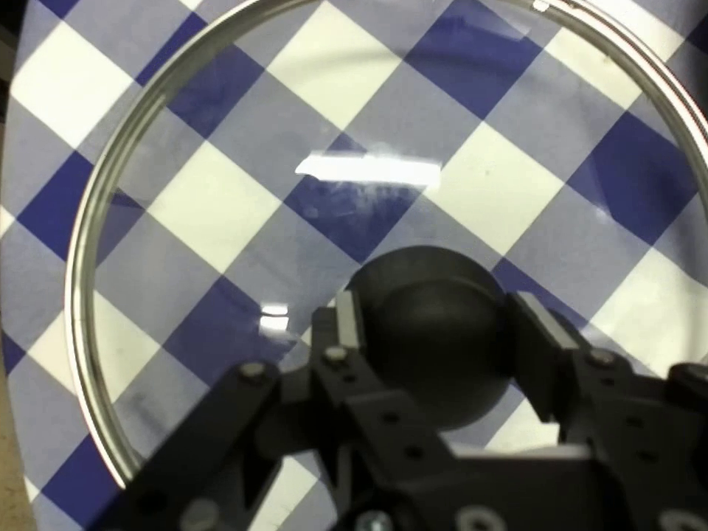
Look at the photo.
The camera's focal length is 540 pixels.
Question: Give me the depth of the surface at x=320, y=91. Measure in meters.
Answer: Estimated at 0.24 m.

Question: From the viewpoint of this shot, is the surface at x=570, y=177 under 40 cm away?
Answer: yep

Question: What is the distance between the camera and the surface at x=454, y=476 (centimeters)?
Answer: Around 8 cm.

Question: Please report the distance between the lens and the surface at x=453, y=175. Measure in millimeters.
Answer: Close to 235 mm.

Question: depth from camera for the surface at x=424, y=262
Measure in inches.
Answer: It's 7 in away.

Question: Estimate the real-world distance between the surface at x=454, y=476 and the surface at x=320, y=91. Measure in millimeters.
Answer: It's about 191 mm.

